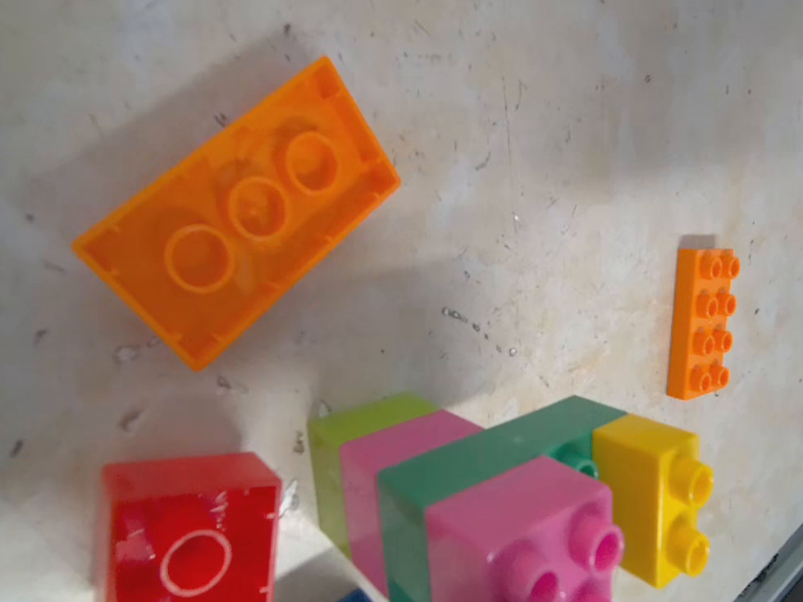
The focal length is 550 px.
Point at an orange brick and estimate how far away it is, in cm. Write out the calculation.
Pixel: (224, 232)
Edges: (133, 309), (371, 130)
Size in pixels = √((371 - 133)² + (309 - 130)²) = 298 px
Actual size ≈ 6.1 cm
Distance = focal length × actual size / size in pixels = 550 × 6.1 / 298 = 11.3 cm
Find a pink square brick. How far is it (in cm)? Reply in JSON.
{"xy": [525, 536], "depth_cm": 9.0}
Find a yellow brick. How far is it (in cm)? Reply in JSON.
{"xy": [656, 475], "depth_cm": 11.5}
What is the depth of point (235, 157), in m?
0.114
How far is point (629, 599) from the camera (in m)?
0.259
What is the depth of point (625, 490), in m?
0.122
